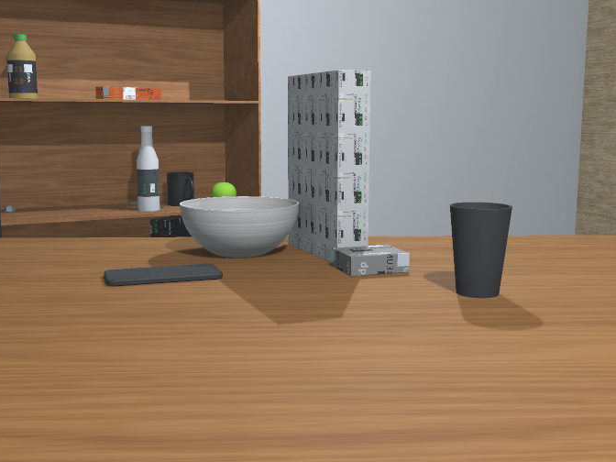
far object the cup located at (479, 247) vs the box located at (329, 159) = box
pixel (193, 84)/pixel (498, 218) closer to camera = pixel (498, 218)
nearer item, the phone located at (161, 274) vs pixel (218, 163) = phone located at (161, 274)
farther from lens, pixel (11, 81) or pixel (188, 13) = pixel (188, 13)
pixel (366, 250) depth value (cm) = 107.5
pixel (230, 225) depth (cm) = 111.2
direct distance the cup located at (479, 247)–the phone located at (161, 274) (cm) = 42.1
